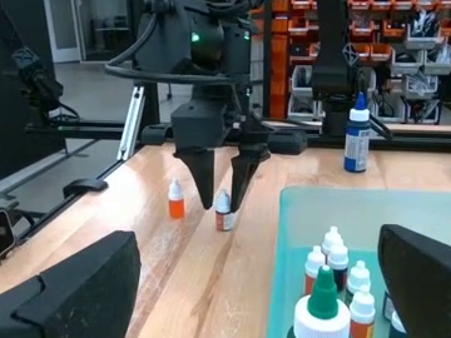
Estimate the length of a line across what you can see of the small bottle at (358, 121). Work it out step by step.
Physical span ~ 12.5 cm
Endpoints: (354, 172), (361, 92)
Span in the image = sqrt((361 - 354)**2 + (172 - 92)**2) = 80 px
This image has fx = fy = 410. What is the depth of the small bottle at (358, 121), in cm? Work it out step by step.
Depth = focal length * physical span / span in the image = 410 * 12.5 / 80 = 64.1 cm
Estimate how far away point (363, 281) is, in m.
0.31
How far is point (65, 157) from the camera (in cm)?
307.6
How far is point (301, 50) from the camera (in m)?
2.22
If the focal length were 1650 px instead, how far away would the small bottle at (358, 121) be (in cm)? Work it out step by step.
Depth = focal length * physical span / span in the image = 1650 * 12.5 / 80 = 257.8 cm
